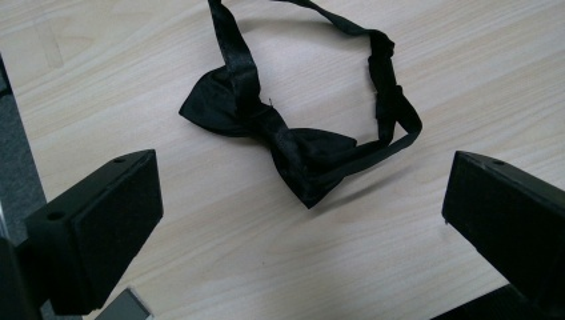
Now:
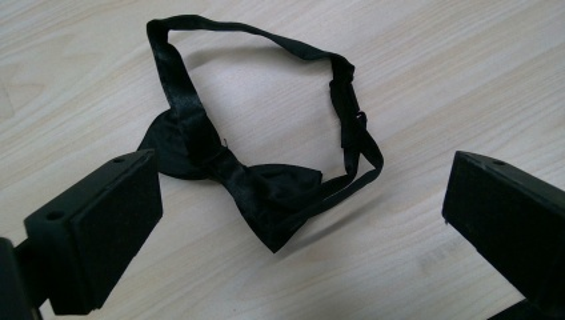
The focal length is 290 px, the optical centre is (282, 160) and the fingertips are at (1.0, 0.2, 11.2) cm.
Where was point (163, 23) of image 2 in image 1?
out of view
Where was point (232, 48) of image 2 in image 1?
[276, 19]
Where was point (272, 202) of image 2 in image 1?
[312, 158]
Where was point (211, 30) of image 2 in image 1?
out of view
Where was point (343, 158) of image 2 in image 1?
[377, 128]
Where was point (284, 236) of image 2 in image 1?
[319, 194]
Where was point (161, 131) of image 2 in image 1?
[208, 89]
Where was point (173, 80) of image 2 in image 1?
[228, 39]
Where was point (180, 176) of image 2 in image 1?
[223, 132]
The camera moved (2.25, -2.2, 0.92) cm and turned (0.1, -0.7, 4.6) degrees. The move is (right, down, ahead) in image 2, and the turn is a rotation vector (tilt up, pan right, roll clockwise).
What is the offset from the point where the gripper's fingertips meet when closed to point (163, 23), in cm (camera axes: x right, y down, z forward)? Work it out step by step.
Same point in image 1: out of view, so can't triangulate
Depth by eye ≈ 15.1 cm
Right of the camera = (x - centre x) · depth / focal length = (163 - 282) · 15.1 / 290 = -6.2 cm
Down from the camera = (y - centre y) · depth / focal length = (23 - 160) · 15.1 / 290 = -7.1 cm
From the fingertips = (right, down, depth) - fingertips = (-6.2, -7.1, 15.1) - (1.0, 0.2, 11.2) = (-7.2, -7.3, 3.9) cm
If I closed now, would that point be between the fingertips? no
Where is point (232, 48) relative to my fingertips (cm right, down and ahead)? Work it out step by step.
Same point in image 1: (276, 19)
Lens distortion: small
With the camera's turn undone = (276, 19) rotated by (-0.1, 0.7, -4.6) degrees = (268, 20)
Disparity in x = 268 - 232 = 36 px
Pixels from centre = 268 - 282 = -14 px
Depth = (focal length · move right - pixels from centre · move ahead) / disparity = (290 · 2.25 - (-14) · 0.92) / 36 = (652.5 - (-12.88)) / 36 = 665.38 / 36 = 18.5 cm
Right of the camera = (x - centre x) · depth / focal length = (232 - 282) · 18.5 / 290 = -3.2 cm
Down from the camera = (y - centre y) · depth / focal length = (48 - 160) · 18.5 / 290 = -7.1 cm
From the fingertips = (right, down, depth) - fingertips = (-3.2, -7.1, 18.5) - (1.0, 0.2, 11.2) = (-4.2, -7.3, 7.3) cm
If I closed now, would that point be between the fingertips? no
